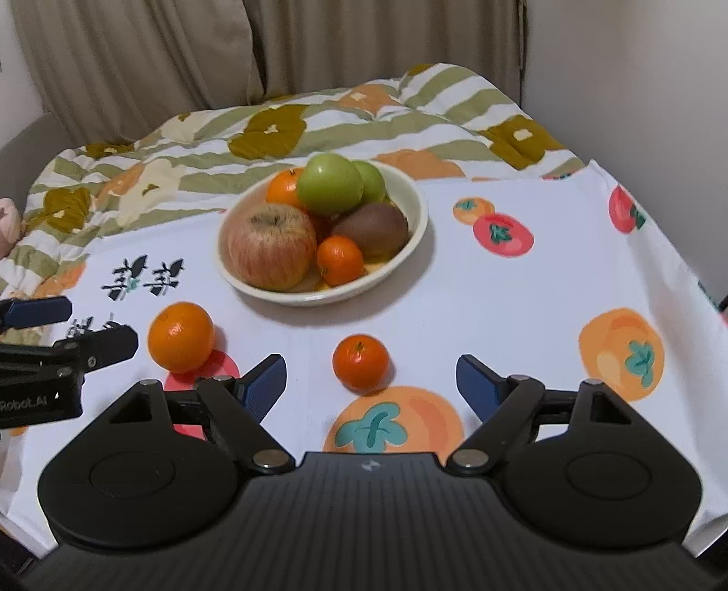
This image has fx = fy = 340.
the green apple @ column 330, row 183 grasp width: 55 mm
more distant: the green apple @ column 330, row 183 or the bowl @ column 403, row 189: the bowl
